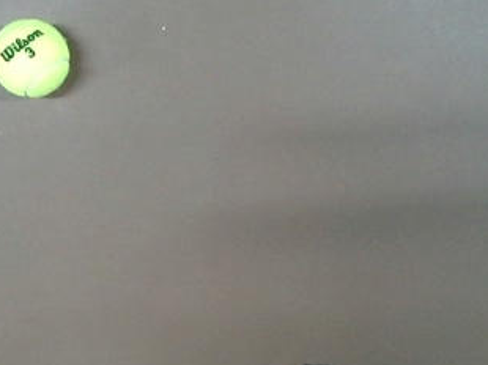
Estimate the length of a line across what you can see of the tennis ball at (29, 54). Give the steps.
Real span ≈ 6.6 cm
Opposite edges: (29, 19), (29, 96)
Span in pixels = 96 − 19 = 77 px
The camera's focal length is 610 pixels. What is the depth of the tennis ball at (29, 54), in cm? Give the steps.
Depth = focal length × real span / span in pixels = 610 × 6.6 / 77 = 52.3 cm
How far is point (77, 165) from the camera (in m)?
0.59
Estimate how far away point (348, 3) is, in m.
0.57
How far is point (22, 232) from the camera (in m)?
0.60
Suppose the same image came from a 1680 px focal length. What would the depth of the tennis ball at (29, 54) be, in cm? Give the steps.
Depth = focal length × real span / span in pixels = 1680 × 6.6 / 77 = 144.0 cm
